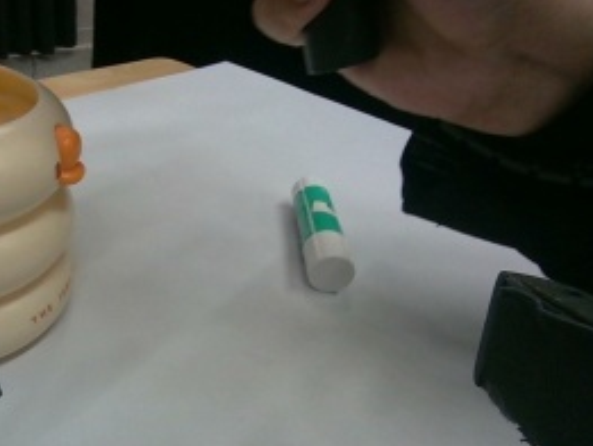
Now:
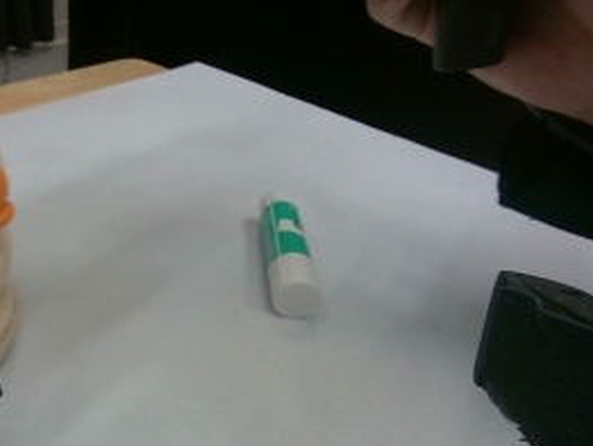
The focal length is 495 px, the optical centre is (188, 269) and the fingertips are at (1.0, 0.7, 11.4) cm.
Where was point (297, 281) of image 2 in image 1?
[332, 255]
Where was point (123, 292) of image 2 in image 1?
[168, 263]
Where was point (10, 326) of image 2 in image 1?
[66, 289]
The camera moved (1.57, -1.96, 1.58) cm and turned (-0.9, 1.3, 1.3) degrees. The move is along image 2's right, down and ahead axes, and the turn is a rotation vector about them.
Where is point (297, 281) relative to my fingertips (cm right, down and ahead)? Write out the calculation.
In image 1: (332, 255)
Lens distortion: small
Corrected for the turn = (332, 255) rotated by (0.9, -1.3, -1.3) degrees = (320, 244)
Disparity in y = 244 − 281 = -37 px
Pixels from centre = 244 − 269 = -25 px
Depth = (focal length × move down − pixels from centre × move ahead) ÷ disparity = (495 × (-1.96) − (-25) × 1.58) ÷ (-37) = (-970.2 − (-39.5)) ÷ (-37) = -930.7 ÷ (-37) = 25.2 cm
Right of the camera = (x − centre x) × depth ÷ focal length = (297 − 188) × 25.2 ÷ 495 = 5.5 cm
Down from the camera = (y − centre y) × depth ÷ focal length = (281 − 269) × 25.2 ÷ 495 = 0.6 cm
From the fingertips = (right, down, depth) − fingertips = (5.5, 0.6, 25.2) − (1.0, 0.7, 11.4) = (4.5, -0.1, 13.8) cm
If I closed now, would that point be between the fingertips? no
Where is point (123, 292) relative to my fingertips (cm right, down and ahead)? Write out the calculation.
In image 1: (168, 263)
Lens distortion: small
Corrected for the turn = (168, 263) rotated by (0.9, -1.3, -1.3) degrees = (157, 256)
Disparity in y = 256 − 292 = -36 px
Pixels from centre = 256 − 269 = -13 px
Depth = (focal length × move down − pixels from centre × move ahead) ÷ disparity = (495 × (-1.96) − (-13) × 1.58) ÷ (-36) = (-970.2 − (-20.54)) ÷ (-36) = -949.66 ÷ (-36) = 26.4 cm
Right of the camera = (x − centre x) × depth ÷ focal length = (123 − 188) × 26.4 ÷ 495 = -3.5 cm
Down from the camera = (y − centre y) × depth ÷ focal length = (292 − 269) × 26.4 ÷ 495 = 1.2 cm
From the fingertips = (right, down, depth) − fingertips = (-3.5, 1.2, 26.4) − (1.0, 0.7, 11.4) = (-4.5, 0.5, 15.0) cm
If I closed now, would that point be between the fingertips? no
